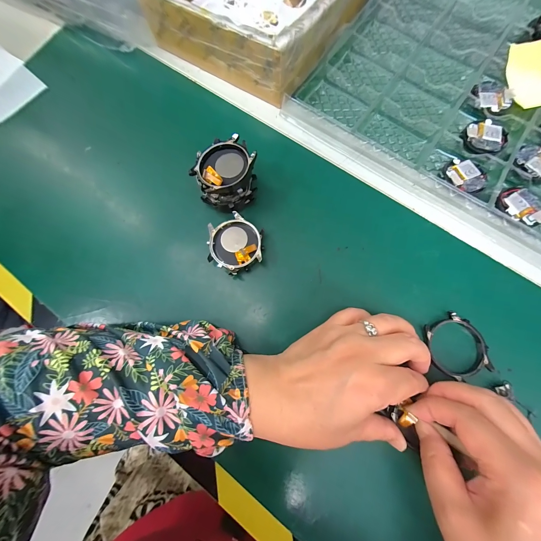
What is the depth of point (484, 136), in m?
0.252
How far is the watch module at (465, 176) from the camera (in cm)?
24.1
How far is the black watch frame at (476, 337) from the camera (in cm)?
20.8
